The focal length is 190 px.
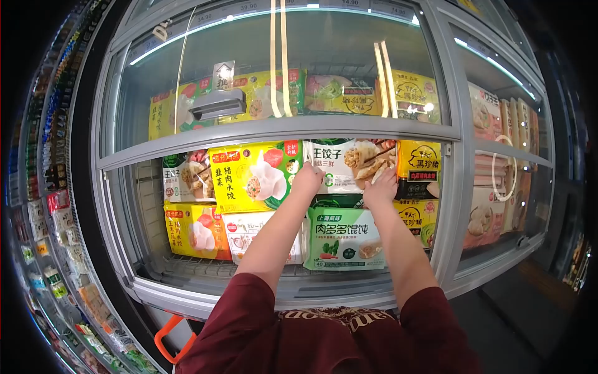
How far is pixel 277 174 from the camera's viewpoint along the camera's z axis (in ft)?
1.707

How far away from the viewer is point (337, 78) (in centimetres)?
55.3

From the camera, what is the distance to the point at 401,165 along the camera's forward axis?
45.3cm

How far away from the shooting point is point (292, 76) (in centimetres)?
50.3

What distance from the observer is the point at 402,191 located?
17.93 inches

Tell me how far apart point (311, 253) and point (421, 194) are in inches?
13.74

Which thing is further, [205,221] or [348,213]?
[205,221]

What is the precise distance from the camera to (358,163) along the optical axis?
479mm

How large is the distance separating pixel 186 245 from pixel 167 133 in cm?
40.5

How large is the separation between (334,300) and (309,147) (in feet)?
1.142

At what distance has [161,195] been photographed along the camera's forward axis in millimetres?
621

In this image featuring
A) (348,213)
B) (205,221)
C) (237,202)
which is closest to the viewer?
(348,213)

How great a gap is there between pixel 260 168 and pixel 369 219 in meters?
0.323

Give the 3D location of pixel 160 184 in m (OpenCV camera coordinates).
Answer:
(-0.555, -0.046, 0.609)

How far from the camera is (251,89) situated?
0.506 meters

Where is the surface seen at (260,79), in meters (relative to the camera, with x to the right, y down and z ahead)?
(-0.126, -0.358, 0.506)

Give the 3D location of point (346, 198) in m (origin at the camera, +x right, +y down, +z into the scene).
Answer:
(0.125, 0.007, 0.534)

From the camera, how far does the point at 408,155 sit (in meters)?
0.436

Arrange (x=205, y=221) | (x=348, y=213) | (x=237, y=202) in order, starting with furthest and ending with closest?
(x=205, y=221), (x=237, y=202), (x=348, y=213)

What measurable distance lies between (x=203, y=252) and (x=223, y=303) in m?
0.472

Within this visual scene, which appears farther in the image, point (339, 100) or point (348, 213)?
point (339, 100)

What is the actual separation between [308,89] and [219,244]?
0.601 meters
